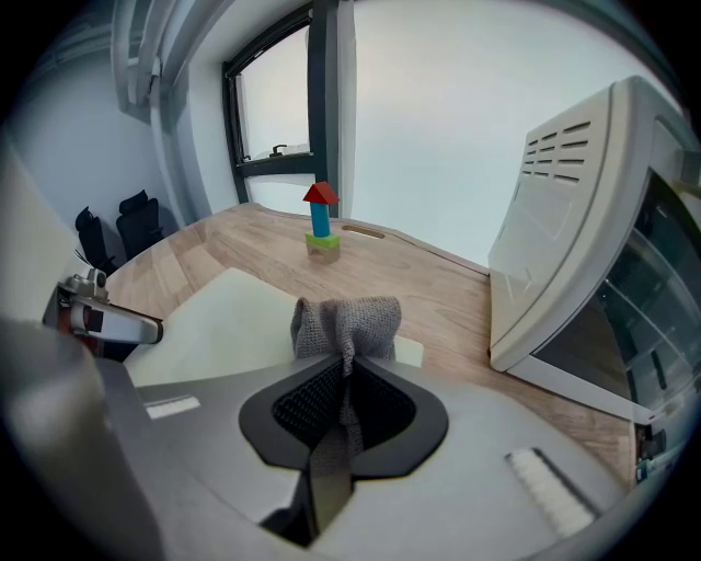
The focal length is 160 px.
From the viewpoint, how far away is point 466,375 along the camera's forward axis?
14.3 cm

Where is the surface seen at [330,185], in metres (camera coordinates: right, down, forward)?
(-0.094, -0.419, 0.708)

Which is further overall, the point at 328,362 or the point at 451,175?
the point at 451,175

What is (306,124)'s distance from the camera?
0.66 m

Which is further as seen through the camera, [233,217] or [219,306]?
[233,217]

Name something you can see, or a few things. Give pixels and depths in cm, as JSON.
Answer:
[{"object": "grey knitted cloth", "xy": [346, 321], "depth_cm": 10.6}]

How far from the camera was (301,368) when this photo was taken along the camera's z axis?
7.9 cm

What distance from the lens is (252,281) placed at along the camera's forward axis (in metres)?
0.17

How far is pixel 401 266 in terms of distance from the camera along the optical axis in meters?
0.30

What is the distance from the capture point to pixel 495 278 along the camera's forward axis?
20.4cm

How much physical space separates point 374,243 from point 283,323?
0.915 ft

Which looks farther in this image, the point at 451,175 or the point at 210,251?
the point at 451,175

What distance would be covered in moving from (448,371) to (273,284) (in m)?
0.27

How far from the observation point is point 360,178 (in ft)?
2.31

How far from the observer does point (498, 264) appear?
0.21 meters

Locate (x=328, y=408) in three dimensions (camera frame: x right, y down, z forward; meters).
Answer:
(-0.014, 0.082, 0.086)

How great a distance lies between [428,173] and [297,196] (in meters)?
0.72

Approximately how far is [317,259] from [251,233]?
248mm
